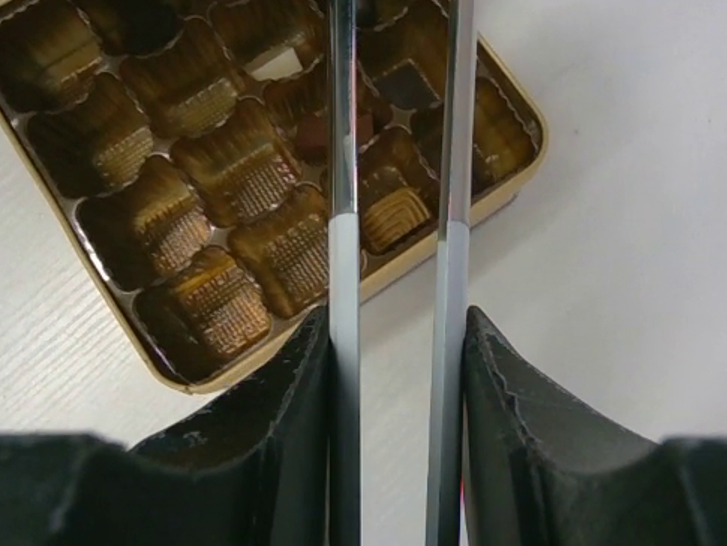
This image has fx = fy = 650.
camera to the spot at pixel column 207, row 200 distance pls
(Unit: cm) Roughly 27.4 cm from the viewpoint.
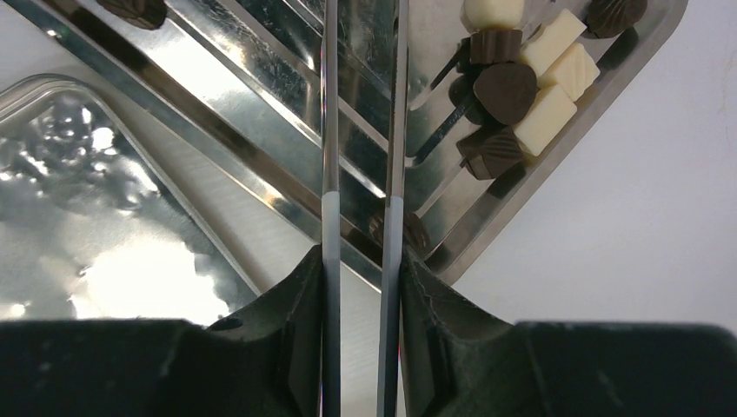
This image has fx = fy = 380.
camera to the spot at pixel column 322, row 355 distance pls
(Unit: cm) Roughly 10.7 cm from the viewpoint.
